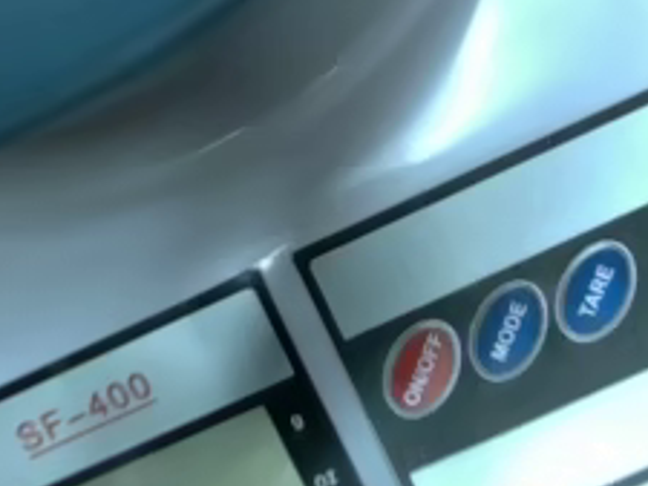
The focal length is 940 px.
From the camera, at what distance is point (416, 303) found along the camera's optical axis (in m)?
0.140

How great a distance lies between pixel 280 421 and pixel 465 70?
0.194ft

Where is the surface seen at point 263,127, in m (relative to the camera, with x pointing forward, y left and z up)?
(0.136, 0.009, 0.016)

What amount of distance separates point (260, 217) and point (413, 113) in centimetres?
2.7

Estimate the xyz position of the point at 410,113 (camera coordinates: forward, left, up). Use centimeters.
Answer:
(13.7, -1.3, 1.8)

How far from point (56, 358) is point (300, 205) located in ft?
0.144

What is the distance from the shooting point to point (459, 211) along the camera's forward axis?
0.455 ft

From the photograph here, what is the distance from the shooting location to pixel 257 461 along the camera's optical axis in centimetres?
14.4

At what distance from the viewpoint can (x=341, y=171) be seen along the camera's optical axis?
0.453ft

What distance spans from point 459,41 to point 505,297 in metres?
0.038

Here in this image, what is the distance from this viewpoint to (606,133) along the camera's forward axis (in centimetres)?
13.7

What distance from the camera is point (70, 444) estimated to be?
0.471 ft

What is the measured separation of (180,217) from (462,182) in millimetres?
42

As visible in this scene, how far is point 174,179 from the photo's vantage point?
0.138 metres

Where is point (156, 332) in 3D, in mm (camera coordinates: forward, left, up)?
(141, 25, -14)

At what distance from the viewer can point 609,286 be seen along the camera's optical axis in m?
0.140

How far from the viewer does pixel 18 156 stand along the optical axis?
136 millimetres

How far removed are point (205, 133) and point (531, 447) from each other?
0.068 m
